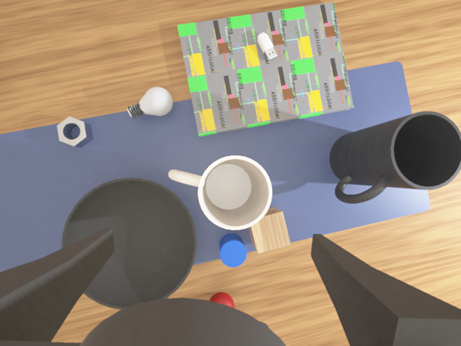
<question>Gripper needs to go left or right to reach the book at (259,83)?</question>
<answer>Easy: right.</answer>
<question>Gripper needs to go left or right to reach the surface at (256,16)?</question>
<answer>Easy: right.</answer>
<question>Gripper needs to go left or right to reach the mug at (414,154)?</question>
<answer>Easy: right.</answer>
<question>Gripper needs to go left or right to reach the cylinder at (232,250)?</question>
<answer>Easy: right.</answer>
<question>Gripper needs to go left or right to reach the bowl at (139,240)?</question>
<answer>Easy: left.</answer>
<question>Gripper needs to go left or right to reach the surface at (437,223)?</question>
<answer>Easy: right.</answer>
